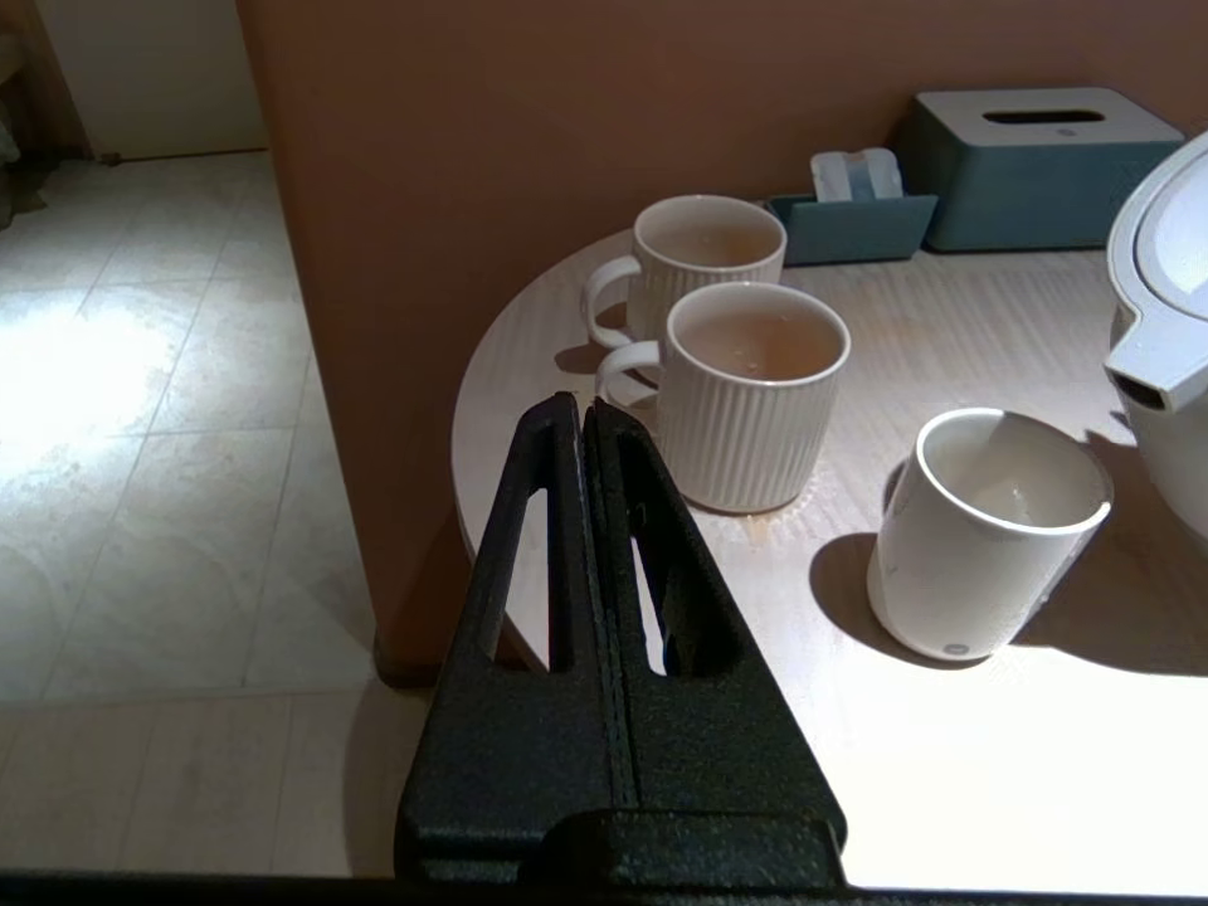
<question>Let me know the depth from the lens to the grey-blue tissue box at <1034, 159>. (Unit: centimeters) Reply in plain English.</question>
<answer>The grey-blue tissue box at <1034, 159> appears at a camera distance of 60.8 centimeters.</answer>
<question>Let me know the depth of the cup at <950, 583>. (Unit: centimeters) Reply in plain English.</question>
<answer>The cup at <950, 583> appears at a camera distance of 34.9 centimeters.</answer>
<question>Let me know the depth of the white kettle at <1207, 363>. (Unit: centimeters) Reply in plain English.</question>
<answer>The white kettle at <1207, 363> appears at a camera distance of 28.1 centimeters.</answer>
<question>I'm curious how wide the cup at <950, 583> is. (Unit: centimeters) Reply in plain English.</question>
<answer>A grasp on the cup at <950, 583> requires a jaw opening of about 7.4 centimeters.</answer>
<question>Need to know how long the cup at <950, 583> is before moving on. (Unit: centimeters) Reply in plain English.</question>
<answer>The estimate for the length of the cup at <950, 583> is 11.6 centimeters.</answer>
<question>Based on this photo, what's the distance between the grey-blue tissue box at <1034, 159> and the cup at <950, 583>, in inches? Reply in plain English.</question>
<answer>A string stretched from the grey-blue tissue box at <1034, 159> to the cup at <950, 583> would measure 17.1 inches.</answer>
